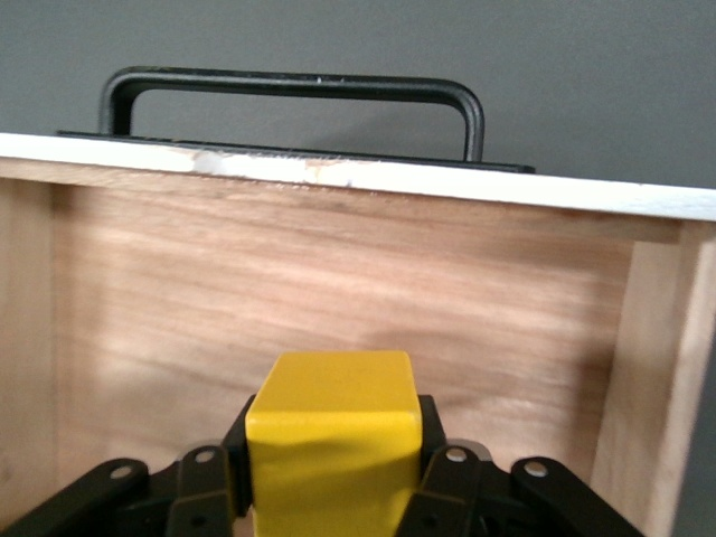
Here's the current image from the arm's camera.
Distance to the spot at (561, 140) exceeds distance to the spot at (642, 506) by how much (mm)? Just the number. 116
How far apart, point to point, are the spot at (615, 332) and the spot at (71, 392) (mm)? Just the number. 292
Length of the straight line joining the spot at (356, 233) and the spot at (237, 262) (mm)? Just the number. 63
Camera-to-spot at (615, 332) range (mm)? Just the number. 197
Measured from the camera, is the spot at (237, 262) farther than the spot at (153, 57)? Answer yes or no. No
